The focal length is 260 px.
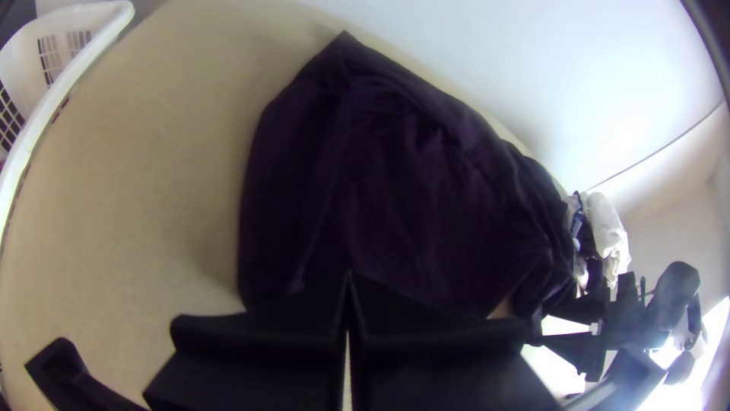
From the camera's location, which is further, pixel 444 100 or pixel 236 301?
pixel 444 100

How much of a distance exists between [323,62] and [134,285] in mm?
269

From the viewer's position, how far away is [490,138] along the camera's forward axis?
1.104ft

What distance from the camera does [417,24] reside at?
0.436 m

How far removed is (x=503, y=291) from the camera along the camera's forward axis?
0.248m

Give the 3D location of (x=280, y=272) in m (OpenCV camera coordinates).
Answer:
(-0.045, 0.043, 0.175)

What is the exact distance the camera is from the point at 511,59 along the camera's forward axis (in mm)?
458

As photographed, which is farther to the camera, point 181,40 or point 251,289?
point 181,40

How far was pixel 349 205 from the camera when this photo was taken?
8.83 inches

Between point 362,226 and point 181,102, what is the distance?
0.655 ft

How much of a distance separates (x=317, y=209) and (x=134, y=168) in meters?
0.153

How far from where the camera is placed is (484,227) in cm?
30.7

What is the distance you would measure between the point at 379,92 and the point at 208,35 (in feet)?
0.711

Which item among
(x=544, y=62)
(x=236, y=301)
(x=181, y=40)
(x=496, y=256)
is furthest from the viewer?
(x=544, y=62)

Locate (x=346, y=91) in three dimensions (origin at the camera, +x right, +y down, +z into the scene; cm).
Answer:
(0.0, -11.6, 23.8)

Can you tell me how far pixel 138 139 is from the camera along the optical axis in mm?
159

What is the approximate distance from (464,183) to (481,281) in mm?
130

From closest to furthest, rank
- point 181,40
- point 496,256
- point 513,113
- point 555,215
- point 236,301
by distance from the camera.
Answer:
point 236,301 < point 181,40 < point 496,256 < point 555,215 < point 513,113

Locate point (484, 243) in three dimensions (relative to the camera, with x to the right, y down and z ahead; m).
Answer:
(0.174, 0.041, 0.296)

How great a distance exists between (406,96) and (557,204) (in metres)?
0.321

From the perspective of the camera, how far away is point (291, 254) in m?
0.181

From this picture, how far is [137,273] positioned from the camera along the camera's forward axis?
0.132 meters

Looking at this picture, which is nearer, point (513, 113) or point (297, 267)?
point (297, 267)
